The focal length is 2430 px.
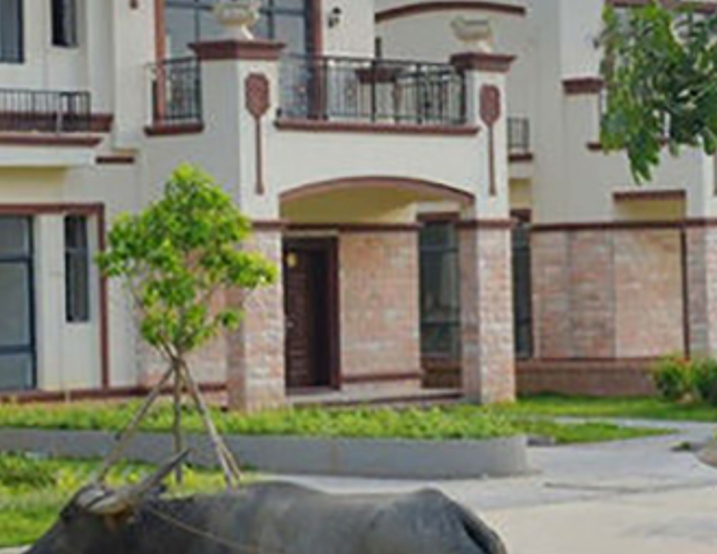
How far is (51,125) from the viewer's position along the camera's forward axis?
107ft

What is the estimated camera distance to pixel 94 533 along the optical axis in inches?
441

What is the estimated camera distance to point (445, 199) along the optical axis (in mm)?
35214

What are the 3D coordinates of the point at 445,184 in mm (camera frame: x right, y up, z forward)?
(1250, 1328, 34967)

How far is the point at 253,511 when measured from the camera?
431 inches

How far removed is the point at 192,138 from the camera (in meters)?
32.8

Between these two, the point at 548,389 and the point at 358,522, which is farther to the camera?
the point at 548,389

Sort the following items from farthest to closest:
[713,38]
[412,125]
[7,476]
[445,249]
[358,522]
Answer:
[445,249] > [412,125] > [7,476] > [713,38] > [358,522]

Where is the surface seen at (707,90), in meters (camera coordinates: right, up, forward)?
(1.80, 0.96, 12.60)

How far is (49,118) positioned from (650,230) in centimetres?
1137

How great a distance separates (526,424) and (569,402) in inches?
278

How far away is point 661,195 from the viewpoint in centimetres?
3923

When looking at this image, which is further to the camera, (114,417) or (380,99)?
(380,99)

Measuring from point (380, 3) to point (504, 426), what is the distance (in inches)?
624

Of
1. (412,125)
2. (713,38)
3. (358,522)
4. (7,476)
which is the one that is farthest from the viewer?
(412,125)

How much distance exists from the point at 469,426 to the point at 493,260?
9.11 metres

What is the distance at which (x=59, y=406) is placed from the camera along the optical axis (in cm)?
3096

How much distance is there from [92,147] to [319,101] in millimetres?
3472

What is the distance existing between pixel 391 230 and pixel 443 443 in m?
12.1

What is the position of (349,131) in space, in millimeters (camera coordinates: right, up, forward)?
(-120, 1997, 33594)

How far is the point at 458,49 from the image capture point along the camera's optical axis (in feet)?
131

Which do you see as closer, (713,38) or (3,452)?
(713,38)

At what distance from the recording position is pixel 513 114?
4012 cm
